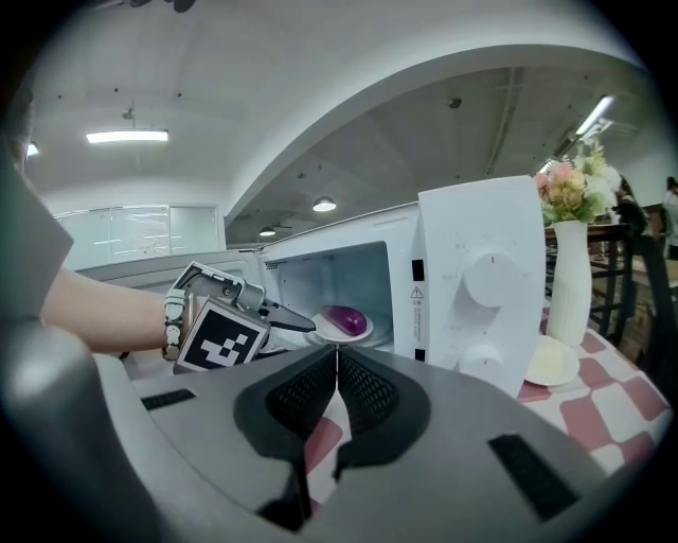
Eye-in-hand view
Input: Which is nearer to the camera, would you say: the surface at (x=421, y=319) or the purple eggplant at (x=343, y=319)?
a: the purple eggplant at (x=343, y=319)
b: the surface at (x=421, y=319)
Output: b
Input: I need to know which of the surface at (x=434, y=146) and the surface at (x=438, y=130) is farther from the camera.
a: the surface at (x=434, y=146)
b: the surface at (x=438, y=130)
Output: a
Input: What's the distance between the purple eggplant at (x=343, y=319) and the surface at (x=475, y=217)?
a: 0.57m
b: 0.27m
Output: b
Input: which is nearer, the surface at (x=475, y=217) or the surface at (x=393, y=241)
a: the surface at (x=475, y=217)
b: the surface at (x=393, y=241)
Output: a
Input: Given the surface at (x=392, y=168) and the surface at (x=464, y=287), return the one farther from the camera.
a: the surface at (x=464, y=287)
b: the surface at (x=392, y=168)
Output: b
Input: What distance separates the surface at (x=464, y=287) from the surface at (x=392, y=168)?
a: 2.31m
b: 4.04m
c: 1.32m
Output: b
